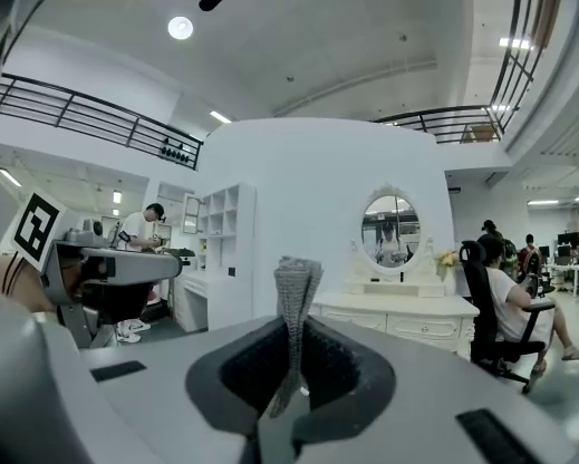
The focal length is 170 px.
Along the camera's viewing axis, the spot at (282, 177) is 1923 mm out.
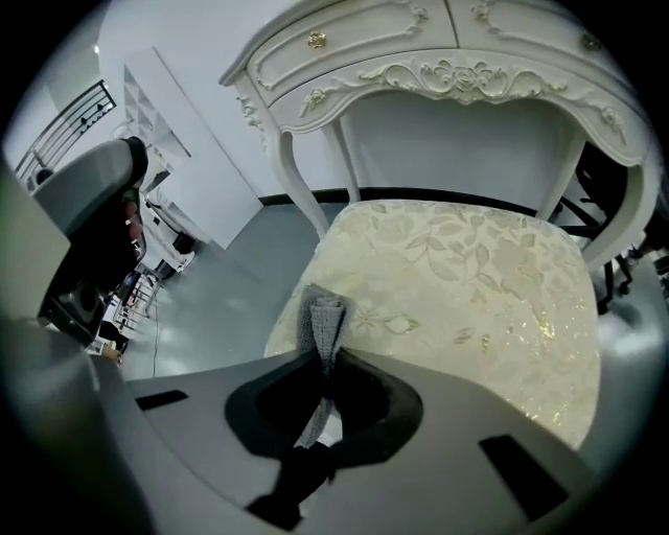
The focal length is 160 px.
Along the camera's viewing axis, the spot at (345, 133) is 605 mm out.
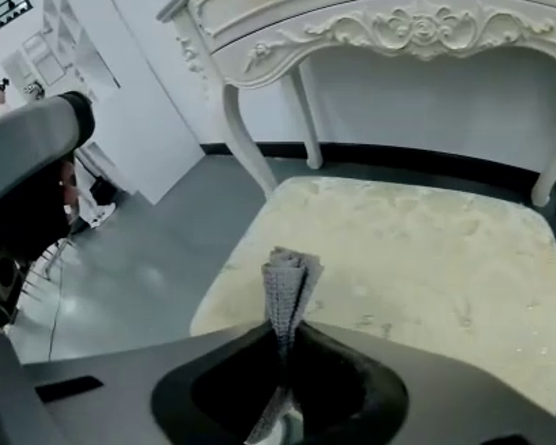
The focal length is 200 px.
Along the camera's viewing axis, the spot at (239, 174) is 1242 mm out.
